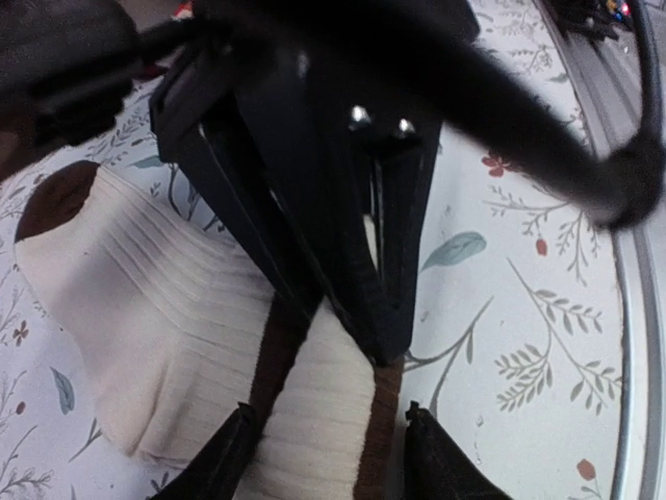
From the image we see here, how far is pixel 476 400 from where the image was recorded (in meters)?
0.100

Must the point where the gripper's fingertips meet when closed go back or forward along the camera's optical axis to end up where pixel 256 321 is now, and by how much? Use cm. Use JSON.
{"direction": "forward", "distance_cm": 3.2}

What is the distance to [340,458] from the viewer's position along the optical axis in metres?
0.075

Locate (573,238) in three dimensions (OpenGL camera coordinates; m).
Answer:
(0.104, 0.003, -0.128)

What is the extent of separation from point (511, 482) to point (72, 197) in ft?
0.793

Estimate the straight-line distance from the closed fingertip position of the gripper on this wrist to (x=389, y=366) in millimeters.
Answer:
24

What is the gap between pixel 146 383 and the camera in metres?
0.112

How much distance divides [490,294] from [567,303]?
0.032 metres

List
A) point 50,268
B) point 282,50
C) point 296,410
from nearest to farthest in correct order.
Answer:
point 282,50 < point 296,410 < point 50,268

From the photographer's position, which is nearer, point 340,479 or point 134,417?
point 340,479

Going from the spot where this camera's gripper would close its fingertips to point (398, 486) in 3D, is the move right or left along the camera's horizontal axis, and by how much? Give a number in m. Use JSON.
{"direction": "right", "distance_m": 0.020}

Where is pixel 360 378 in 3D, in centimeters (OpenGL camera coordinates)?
(0.8, -3.3, -8.5)

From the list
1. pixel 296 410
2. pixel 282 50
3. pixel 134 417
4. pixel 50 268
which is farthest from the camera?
pixel 50 268

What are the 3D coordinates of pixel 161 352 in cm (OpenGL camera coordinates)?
(-6.3, -4.0, -11.9)

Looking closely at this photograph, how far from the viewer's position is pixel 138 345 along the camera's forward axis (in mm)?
122

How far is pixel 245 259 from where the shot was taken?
14.1 centimetres

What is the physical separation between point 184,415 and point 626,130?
0.906 ft

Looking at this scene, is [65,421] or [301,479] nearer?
[301,479]

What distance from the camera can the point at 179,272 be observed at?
14.1 centimetres

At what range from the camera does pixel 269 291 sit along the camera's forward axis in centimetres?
13.2

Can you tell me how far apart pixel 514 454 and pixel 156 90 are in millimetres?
166

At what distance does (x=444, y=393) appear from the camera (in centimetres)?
10.3

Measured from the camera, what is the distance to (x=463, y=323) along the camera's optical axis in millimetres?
116

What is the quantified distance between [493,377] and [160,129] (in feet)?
0.437

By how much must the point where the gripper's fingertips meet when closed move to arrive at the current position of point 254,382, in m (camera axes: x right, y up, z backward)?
(-0.025, 0.007, -0.015)

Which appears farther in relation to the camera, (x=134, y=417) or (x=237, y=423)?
(x=134, y=417)

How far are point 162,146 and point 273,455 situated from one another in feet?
0.308
